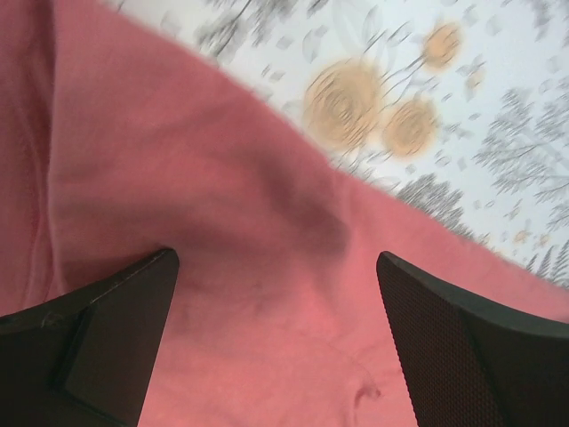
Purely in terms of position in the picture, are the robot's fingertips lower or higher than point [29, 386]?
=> Higher.
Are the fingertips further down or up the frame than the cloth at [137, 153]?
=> Down.
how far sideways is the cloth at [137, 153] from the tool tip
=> 4.8 cm to the left.
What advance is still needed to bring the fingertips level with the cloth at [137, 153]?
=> 1.3 cm.
